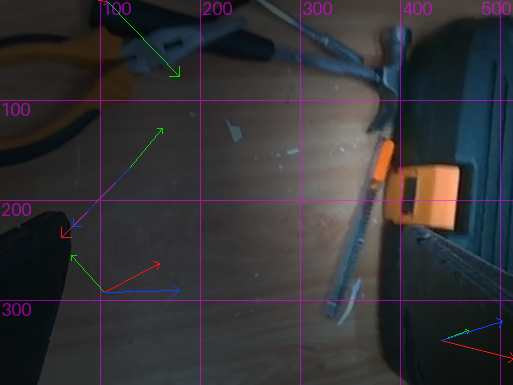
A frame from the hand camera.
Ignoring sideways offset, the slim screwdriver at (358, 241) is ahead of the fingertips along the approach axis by 119 millimeters.
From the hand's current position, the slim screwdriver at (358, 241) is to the right.
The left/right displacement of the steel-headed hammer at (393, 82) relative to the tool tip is 103 millimeters to the right.
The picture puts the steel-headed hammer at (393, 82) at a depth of 381 millimeters.
